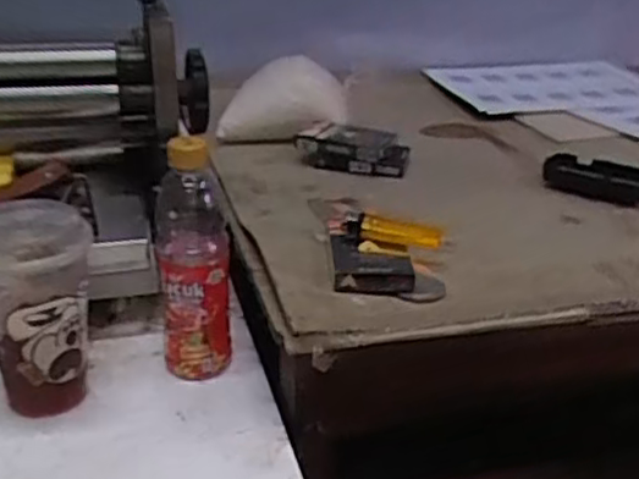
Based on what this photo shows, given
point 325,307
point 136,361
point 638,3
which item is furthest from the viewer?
point 638,3

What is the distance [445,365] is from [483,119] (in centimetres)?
49.1

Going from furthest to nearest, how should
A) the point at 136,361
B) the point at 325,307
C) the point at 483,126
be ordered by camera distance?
1. the point at 483,126
2. the point at 136,361
3. the point at 325,307

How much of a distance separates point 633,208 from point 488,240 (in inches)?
7.53

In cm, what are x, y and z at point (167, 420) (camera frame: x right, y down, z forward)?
(-11.5, 13.8, 60.4)

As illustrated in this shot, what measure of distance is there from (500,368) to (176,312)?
0.866 feet

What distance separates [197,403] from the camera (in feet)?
2.04

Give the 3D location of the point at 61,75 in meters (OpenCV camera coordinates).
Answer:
(-0.231, -0.147, 0.716)

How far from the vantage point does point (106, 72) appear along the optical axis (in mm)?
744

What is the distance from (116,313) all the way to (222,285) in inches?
6.97

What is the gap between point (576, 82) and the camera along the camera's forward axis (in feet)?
3.71

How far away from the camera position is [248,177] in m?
0.88

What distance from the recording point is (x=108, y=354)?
696 mm

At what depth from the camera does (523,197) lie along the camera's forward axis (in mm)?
812

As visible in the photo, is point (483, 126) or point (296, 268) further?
point (483, 126)

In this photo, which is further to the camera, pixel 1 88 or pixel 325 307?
pixel 1 88

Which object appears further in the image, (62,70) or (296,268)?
(62,70)

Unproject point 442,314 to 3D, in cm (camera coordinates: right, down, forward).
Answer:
(9.0, 5.5, 57.5)

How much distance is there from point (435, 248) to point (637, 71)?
701 mm

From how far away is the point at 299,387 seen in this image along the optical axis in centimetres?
60.2

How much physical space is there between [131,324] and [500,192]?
388 mm

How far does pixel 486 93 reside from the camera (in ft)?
4.05

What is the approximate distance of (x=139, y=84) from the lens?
77.8 cm
